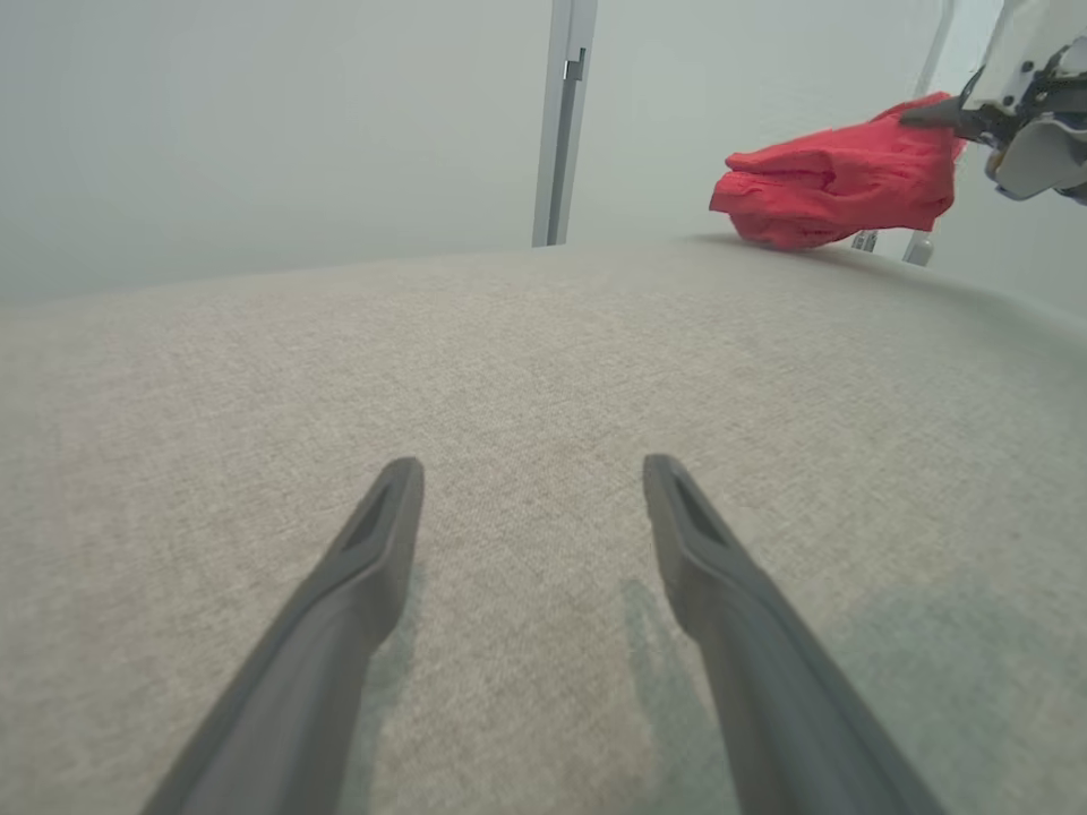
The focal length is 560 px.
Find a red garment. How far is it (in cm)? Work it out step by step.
Pixel: (852, 179)
Edges: (823, 132), (853, 232)
Span in the image = √((853 − 823)² + (232 − 132)²) = 104 px
Real span ≈ 7.9 cm
Distance = focal length × real span / span in the image = 560 × 7.9 / 104 = 42.5 cm
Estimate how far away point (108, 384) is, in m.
0.16
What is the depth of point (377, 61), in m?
0.55
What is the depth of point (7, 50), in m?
0.39
